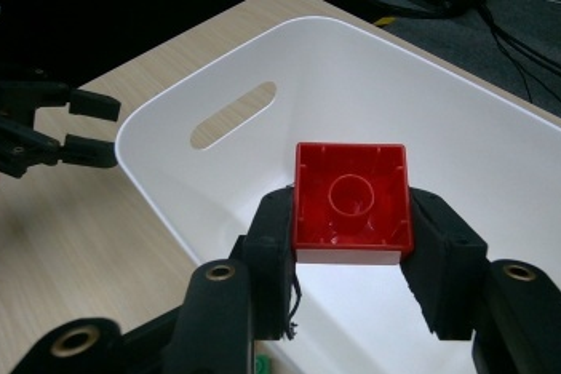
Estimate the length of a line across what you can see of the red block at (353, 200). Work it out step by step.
Physical span ≈ 3.3 cm
Opposite edges: (352, 262), (355, 144)
Apparent span = √((355 − 352)² + (262 − 144)²) = 118 px
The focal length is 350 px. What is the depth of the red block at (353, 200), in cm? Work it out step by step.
Depth = focal length × physical span / apparent span = 350 × 3.3 / 118 = 9.8 cm
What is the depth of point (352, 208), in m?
0.11
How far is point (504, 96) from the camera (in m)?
0.42
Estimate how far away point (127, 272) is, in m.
0.31
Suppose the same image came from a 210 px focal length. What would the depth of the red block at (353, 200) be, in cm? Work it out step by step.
Depth = focal length × physical span / apparent span = 210 × 3.3 / 118 = 5.9 cm
